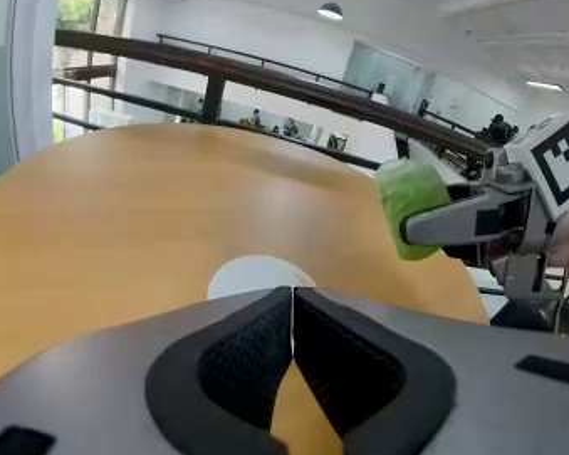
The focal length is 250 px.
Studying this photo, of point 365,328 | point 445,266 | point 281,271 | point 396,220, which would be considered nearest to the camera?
point 365,328

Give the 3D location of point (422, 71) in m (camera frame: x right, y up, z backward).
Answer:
(3.600, 3.838, -5.137)

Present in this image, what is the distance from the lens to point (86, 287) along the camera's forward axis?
0.279 metres

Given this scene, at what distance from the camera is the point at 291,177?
0.662 metres

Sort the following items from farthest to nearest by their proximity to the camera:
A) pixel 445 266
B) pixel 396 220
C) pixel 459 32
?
pixel 459 32 > pixel 445 266 > pixel 396 220

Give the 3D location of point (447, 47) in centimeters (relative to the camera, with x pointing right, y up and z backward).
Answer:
(419.8, 430.0, -460.4)

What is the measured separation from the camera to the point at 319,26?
4.740 meters

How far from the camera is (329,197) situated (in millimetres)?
627

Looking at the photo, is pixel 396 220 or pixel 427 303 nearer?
pixel 396 220

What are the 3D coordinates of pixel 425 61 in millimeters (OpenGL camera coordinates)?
(3637, 4023, -4932)

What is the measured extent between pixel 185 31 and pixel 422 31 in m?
6.156

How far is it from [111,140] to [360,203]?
2.211 feet

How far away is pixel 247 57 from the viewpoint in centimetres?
536.8

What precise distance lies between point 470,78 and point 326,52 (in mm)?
4031

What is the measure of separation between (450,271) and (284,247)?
366 millimetres

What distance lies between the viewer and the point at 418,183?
7.65 inches

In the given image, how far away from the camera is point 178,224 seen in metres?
0.417

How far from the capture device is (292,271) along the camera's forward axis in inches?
15.79

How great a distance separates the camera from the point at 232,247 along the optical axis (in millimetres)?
410

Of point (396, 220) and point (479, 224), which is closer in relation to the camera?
point (479, 224)

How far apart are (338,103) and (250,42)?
6072 mm

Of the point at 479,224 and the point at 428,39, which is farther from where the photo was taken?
the point at 428,39

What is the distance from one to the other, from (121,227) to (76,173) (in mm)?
198
